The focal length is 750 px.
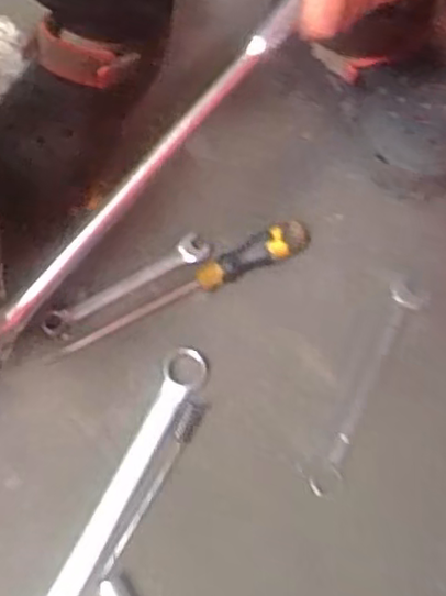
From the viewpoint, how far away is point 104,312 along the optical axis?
660mm

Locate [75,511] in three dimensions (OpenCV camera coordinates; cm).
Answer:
(-11.8, 16.9, 60.5)

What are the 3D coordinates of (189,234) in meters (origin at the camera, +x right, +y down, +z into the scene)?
(-0.031, -0.058, 0.681)

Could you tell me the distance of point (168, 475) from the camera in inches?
24.22

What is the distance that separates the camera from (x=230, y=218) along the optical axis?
26.78 inches

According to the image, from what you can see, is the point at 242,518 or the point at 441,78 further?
the point at 441,78

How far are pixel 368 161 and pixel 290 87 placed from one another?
0.115m

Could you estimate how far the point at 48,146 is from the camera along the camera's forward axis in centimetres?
66.4

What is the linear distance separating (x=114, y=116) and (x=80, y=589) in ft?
1.331

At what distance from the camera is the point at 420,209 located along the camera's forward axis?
69.2 centimetres

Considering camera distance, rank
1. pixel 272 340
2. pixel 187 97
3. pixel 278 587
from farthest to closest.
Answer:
pixel 187 97
pixel 272 340
pixel 278 587

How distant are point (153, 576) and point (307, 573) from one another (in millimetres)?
117

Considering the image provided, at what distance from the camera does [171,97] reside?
734 mm

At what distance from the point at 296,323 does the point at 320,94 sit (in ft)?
0.753

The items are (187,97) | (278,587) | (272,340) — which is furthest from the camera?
(187,97)

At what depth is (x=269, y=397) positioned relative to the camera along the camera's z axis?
63.9 centimetres

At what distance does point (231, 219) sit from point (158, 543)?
0.279m

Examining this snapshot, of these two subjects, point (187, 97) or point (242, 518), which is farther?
point (187, 97)

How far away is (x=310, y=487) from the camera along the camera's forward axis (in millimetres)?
615

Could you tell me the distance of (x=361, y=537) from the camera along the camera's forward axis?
0.605 m

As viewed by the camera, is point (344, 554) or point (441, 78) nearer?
point (344, 554)

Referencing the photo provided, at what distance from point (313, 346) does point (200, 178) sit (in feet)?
0.623

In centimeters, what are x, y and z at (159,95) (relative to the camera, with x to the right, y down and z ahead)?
(-6.4, -20.5, 73.8)
